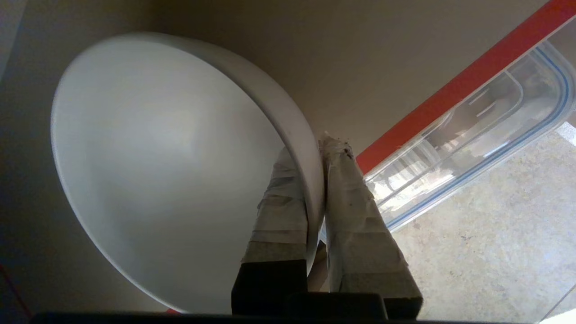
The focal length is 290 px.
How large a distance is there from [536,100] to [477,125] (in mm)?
50

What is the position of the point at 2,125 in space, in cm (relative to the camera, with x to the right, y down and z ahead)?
(-28.3, -3.8, 28.0)

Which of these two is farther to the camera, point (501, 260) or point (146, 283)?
point (501, 260)

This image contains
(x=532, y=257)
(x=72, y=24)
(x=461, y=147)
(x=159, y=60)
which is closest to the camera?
(x=159, y=60)

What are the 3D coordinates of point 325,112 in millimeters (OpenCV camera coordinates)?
(19, -27, 153)

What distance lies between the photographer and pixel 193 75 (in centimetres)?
12.7

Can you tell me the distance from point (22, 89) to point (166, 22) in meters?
0.175

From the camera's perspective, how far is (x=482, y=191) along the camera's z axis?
0.561 m

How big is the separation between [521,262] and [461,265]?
4.11 inches

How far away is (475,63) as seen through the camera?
118 mm

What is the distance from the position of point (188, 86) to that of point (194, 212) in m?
0.066

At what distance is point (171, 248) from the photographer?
0.151 m

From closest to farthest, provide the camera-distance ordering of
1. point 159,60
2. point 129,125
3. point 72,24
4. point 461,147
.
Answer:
point 159,60 → point 129,125 → point 72,24 → point 461,147

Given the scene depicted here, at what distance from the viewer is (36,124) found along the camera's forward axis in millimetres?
261

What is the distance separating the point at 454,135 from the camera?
306 millimetres

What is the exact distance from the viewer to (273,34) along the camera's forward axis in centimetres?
15.9

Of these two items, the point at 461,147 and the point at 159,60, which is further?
the point at 461,147

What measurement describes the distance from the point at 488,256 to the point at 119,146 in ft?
2.215

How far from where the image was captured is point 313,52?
0.151m

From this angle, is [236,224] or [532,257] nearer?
[236,224]

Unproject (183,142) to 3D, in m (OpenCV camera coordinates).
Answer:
(-0.055, -0.011, 0.151)

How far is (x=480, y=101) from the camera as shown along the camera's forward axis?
28.9cm

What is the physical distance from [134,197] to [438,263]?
64.6 centimetres
